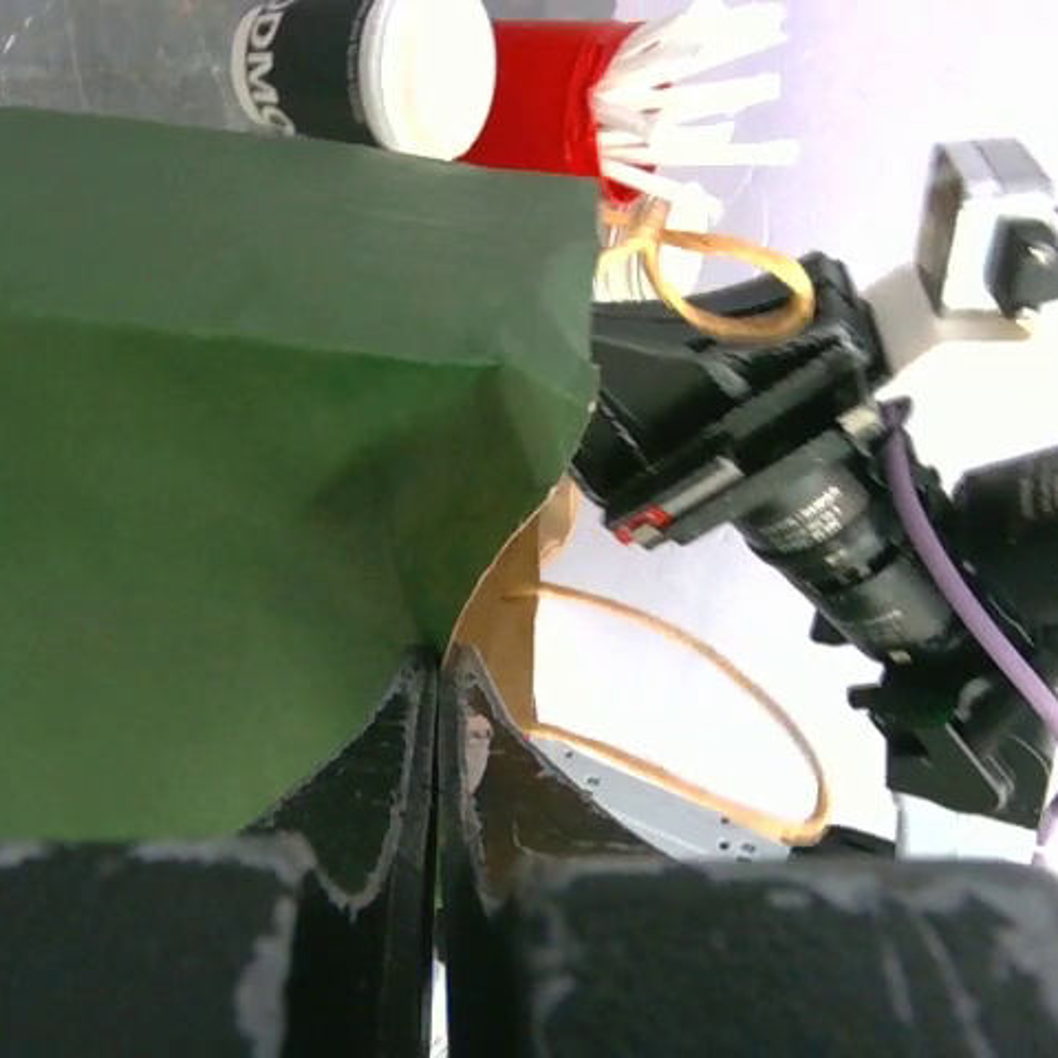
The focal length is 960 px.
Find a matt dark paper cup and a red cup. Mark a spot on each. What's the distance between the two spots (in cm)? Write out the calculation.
Matt dark paper cup: pixel (360, 71), depth ≈ 44.1 cm
Red cup: pixel (554, 54), depth ≈ 54.3 cm
Gap across the image ≈ 11.8 cm
Depth gap = 54.3 - 44.1 = 10.2 cm
Straight-line distance = √(gap across the image² + depth gap²) = √(11.8² + 10.2²) = 15.6 cm
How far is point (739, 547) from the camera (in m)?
0.887
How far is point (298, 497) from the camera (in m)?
0.151
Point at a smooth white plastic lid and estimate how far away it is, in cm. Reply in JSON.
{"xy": [430, 56], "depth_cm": 45.0}
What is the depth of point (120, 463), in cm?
15.6
